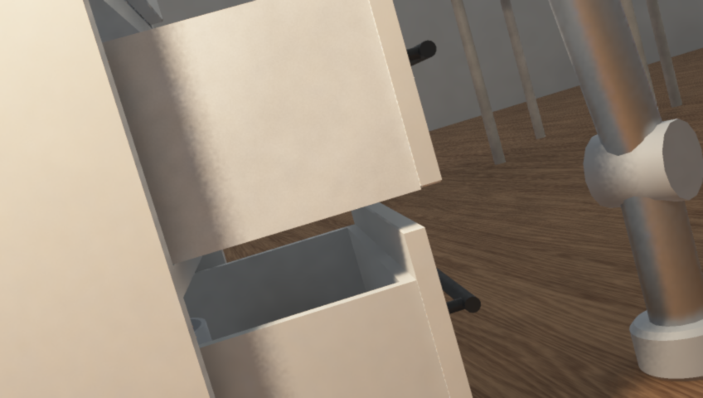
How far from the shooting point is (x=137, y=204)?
384 millimetres

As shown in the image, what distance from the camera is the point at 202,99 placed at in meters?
0.411

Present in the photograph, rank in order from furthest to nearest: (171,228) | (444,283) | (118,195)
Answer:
(444,283), (171,228), (118,195)

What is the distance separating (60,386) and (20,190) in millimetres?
98

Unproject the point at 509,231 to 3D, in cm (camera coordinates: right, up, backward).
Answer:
(23.0, -4.8, -115.6)

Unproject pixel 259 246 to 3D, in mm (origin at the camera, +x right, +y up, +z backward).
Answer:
(-203, -105, -1753)

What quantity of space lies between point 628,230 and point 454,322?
29.1 cm

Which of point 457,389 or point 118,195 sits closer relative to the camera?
point 118,195

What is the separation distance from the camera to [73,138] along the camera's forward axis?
378 mm

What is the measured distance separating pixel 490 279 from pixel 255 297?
0.337m

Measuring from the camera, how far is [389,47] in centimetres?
41.8

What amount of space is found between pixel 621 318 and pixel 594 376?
0.384ft

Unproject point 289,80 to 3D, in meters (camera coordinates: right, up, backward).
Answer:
(-0.032, 0.062, -0.415)

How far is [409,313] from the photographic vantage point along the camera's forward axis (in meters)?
0.433

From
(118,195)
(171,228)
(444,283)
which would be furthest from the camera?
(444,283)

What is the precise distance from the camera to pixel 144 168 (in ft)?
1.345

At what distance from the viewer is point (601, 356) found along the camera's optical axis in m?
0.609

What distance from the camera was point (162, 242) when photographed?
0.392 m

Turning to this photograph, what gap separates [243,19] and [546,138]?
1958 millimetres

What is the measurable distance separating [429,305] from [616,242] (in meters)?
0.563

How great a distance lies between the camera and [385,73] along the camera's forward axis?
42.1 cm

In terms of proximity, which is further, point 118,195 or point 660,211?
point 660,211

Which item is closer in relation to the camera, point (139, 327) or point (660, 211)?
point (139, 327)
